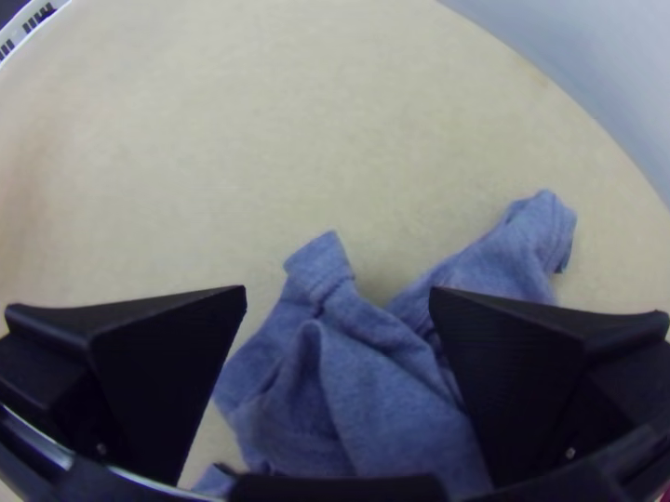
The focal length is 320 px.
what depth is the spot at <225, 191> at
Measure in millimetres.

176 mm

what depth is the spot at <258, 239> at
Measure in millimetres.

170 mm

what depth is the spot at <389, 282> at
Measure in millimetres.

165 mm

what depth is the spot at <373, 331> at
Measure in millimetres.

110 mm

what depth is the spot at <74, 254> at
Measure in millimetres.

164 mm

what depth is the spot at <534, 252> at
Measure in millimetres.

115 mm

